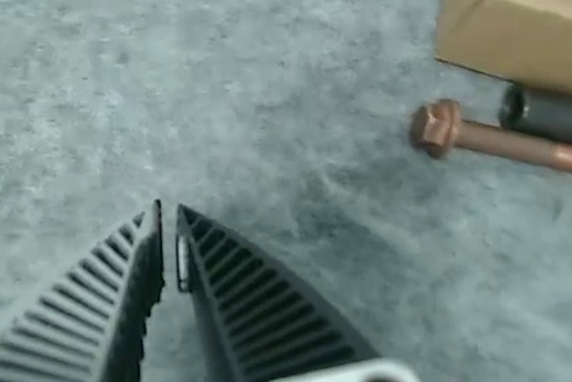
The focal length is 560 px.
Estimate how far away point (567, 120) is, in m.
0.178
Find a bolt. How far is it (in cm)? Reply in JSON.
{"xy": [525, 145], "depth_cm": 17.9}
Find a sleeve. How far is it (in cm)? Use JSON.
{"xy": [561, 117], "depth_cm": 17.8}
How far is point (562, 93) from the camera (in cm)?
18.3
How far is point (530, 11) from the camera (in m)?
0.165
